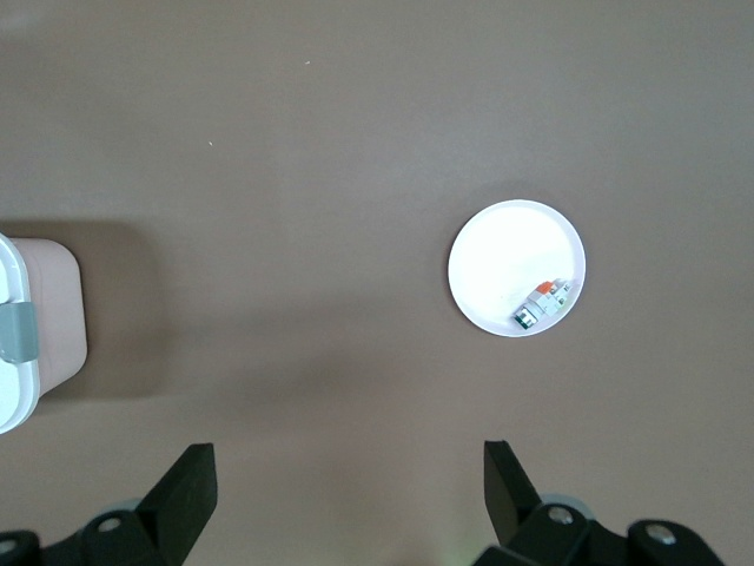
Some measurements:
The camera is 62 cm above the table.
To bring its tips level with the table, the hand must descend 47 cm.
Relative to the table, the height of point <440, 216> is 0 cm.
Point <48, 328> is 10 cm above the table.
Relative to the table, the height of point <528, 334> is 2 cm.
